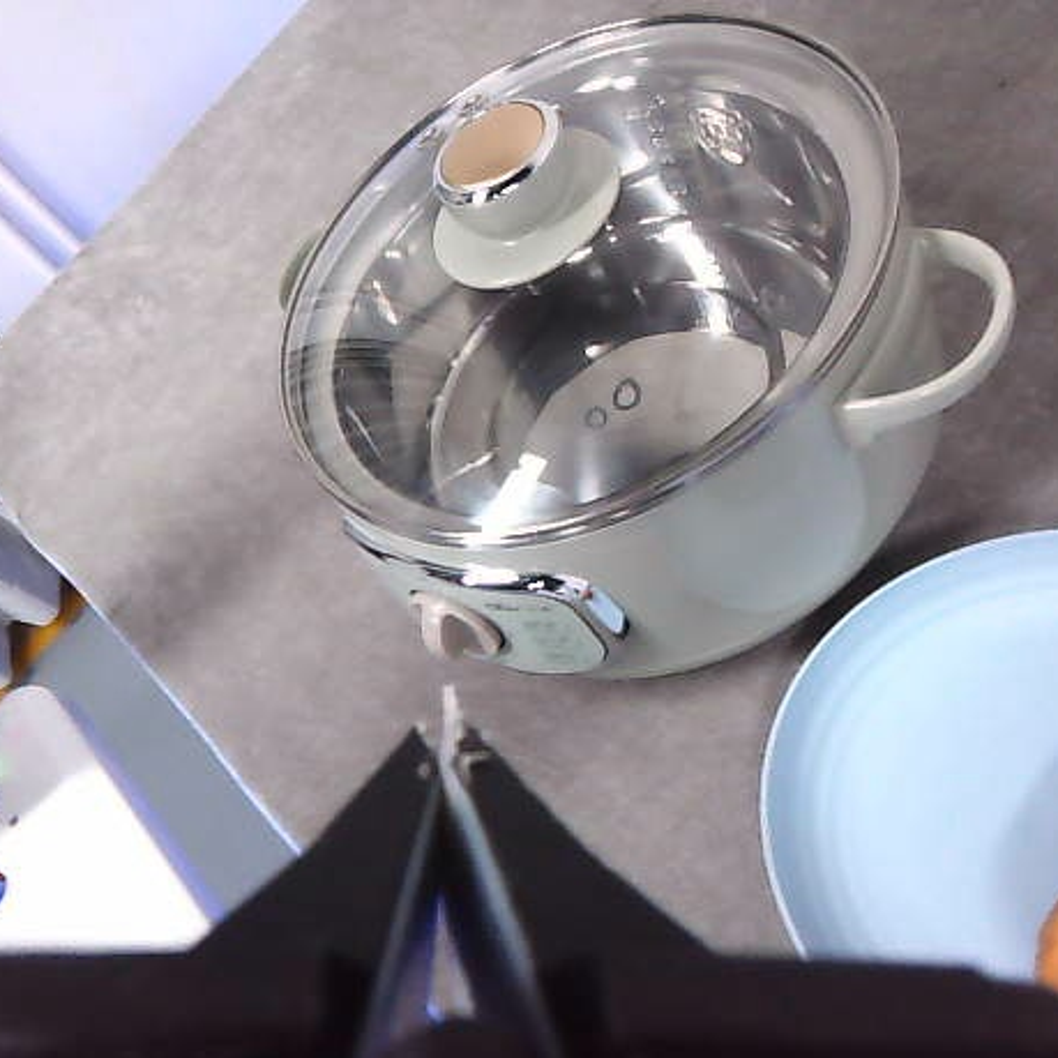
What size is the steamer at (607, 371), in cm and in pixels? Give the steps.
Real span ≈ 22.3 cm
Edge pixels: (364, 555), (898, 153)
Apparent span = sqrt((898 - 364)^2 + (555 - 153)^2) = 668 px
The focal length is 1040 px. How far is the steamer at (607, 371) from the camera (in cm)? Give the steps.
Distance = focal length * real span / apparent span = 1040 * 22.3 / 668 = 34.7 cm
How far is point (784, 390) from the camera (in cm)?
31.8
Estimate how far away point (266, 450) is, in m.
0.62
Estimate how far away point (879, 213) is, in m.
0.33
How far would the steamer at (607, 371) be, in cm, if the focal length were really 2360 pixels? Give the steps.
Distance = focal length * real span / apparent span = 2360 * 22.3 / 668 = 78.8 cm
